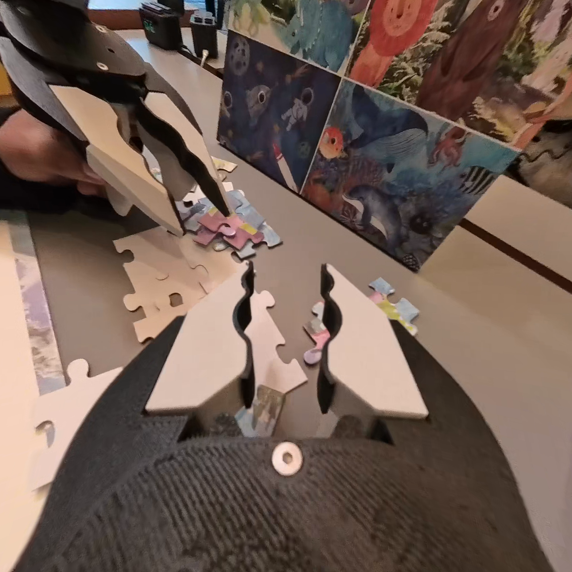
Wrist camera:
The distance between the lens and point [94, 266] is 20.5cm.
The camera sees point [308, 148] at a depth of 25.9cm.
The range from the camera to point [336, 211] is 26.5cm.
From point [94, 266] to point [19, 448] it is 12.6cm.
